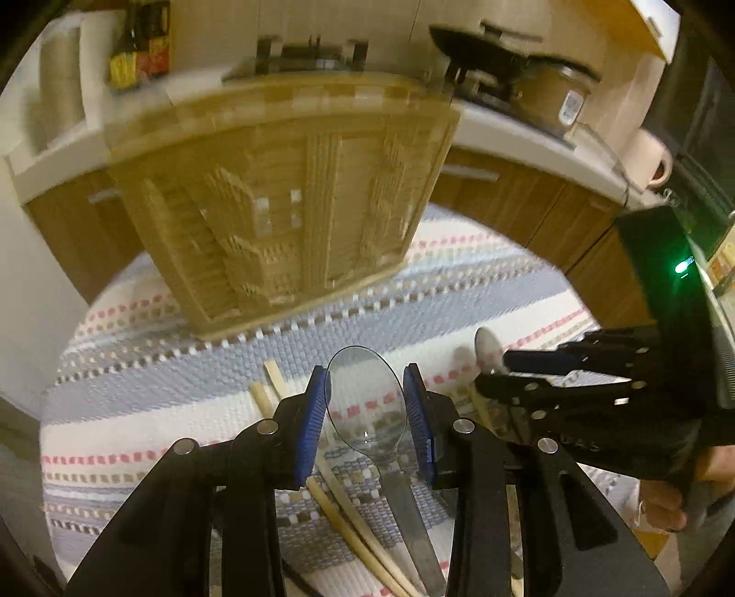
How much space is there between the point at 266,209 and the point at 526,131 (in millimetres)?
463

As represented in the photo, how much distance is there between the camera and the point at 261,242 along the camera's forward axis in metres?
0.137

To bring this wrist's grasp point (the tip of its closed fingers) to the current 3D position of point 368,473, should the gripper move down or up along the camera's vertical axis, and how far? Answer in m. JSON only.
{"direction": "down", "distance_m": 0.068}

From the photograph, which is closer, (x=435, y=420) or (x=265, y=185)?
(x=435, y=420)

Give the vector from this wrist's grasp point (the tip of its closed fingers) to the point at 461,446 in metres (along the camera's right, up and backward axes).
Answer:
(0.027, -0.006, 0.060)

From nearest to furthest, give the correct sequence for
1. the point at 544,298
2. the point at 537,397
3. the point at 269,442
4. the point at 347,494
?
the point at 269,442, the point at 537,397, the point at 347,494, the point at 544,298

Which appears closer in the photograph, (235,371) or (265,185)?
(265,185)

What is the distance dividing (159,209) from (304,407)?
0.328 feet

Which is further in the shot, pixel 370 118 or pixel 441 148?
pixel 441 148

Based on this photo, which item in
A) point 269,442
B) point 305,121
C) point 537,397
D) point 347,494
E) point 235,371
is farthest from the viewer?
point 235,371

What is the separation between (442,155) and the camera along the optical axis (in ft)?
0.506

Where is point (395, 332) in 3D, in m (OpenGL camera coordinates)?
(0.021, -0.020, -0.210)

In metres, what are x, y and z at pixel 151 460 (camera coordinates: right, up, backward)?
(-0.141, -0.102, -0.123)

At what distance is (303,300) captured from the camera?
0.199 meters

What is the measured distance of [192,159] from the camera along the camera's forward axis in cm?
8.2

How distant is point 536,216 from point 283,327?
590 mm

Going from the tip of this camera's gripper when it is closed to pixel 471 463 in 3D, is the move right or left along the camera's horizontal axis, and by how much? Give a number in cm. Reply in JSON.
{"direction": "right", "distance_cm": 2.7}

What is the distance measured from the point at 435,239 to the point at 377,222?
0.119 metres

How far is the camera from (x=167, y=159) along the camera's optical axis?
76 mm

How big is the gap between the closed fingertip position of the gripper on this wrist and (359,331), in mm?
76

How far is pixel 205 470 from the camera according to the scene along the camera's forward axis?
58 mm

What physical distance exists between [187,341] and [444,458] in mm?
187

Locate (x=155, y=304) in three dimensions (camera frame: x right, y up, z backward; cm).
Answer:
(-17.4, 0.0, -18.5)

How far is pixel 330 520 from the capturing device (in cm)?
12.8

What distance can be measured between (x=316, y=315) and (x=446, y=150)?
0.146 metres

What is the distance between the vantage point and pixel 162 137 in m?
0.067

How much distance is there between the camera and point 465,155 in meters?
0.358
